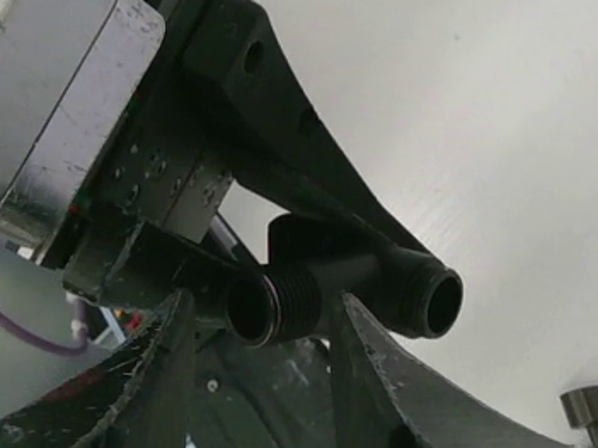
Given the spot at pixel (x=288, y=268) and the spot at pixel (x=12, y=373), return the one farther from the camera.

The spot at pixel (x=12, y=373)

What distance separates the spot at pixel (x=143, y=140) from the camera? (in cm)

15.0 centimeters

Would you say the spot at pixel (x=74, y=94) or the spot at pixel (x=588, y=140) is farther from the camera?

The spot at pixel (x=588, y=140)

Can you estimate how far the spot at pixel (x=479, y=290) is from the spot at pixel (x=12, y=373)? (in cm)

40.8 centimeters

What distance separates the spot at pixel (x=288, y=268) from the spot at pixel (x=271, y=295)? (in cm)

1.1 centimeters

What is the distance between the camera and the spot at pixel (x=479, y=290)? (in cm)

41.6 centimeters

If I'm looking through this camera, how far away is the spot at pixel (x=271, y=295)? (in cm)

15.9 centimeters

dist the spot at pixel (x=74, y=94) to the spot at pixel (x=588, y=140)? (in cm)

38.0 centimeters

